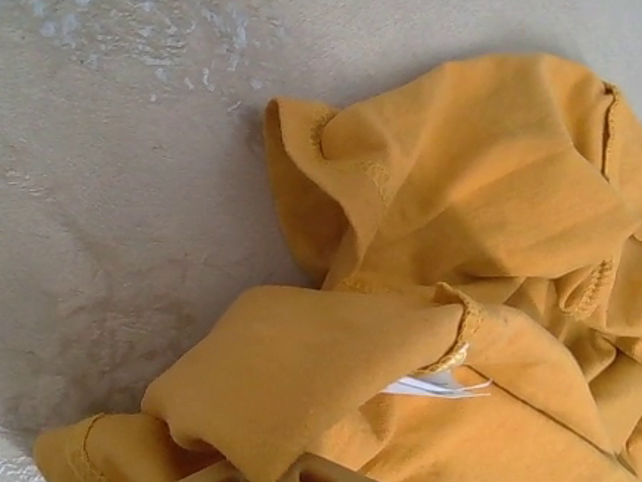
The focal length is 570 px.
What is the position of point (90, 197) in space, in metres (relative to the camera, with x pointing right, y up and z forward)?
(-0.065, 0.012, 0.157)

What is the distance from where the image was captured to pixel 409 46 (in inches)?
8.51

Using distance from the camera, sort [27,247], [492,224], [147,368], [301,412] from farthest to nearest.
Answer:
[492,224] > [147,368] > [27,247] > [301,412]

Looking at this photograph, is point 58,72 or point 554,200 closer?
point 58,72

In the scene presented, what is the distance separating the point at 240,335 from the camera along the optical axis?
117 millimetres

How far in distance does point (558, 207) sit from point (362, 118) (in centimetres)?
8.1

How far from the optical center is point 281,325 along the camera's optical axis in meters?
0.119

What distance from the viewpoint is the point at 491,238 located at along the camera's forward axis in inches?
8.15

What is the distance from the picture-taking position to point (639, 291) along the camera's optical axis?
0.264 m

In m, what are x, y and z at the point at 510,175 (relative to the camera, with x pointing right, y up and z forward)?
(0.067, 0.023, 0.212)

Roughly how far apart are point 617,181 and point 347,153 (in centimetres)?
13.7

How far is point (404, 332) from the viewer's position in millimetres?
115

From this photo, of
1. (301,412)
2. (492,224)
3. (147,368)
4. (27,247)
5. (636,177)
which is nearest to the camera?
(301,412)

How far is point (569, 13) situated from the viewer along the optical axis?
0.866ft

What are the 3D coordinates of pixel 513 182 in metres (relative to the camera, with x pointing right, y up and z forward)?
(0.067, 0.020, 0.211)

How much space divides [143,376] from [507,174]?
0.469ft

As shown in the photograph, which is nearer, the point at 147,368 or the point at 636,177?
the point at 147,368

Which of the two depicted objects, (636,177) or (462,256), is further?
(636,177)

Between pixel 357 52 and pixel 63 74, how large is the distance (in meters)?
0.100

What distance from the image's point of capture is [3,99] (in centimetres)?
14.2

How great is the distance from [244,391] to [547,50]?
22.0 centimetres

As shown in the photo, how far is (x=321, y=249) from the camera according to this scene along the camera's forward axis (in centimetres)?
19.6

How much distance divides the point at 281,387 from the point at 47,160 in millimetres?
96
